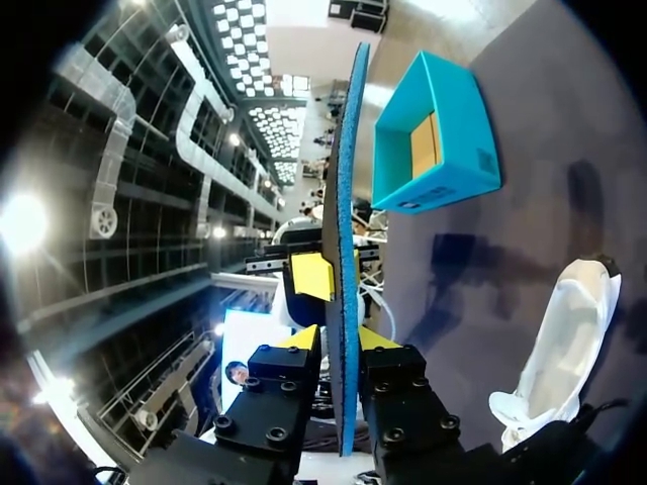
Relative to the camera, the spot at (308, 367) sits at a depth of 7 cm.
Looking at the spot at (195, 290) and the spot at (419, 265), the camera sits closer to the spot at (419, 265).
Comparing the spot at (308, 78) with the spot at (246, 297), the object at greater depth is the spot at (246, 297).
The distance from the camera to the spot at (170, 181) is 430 cm.
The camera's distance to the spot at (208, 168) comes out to 545 cm.
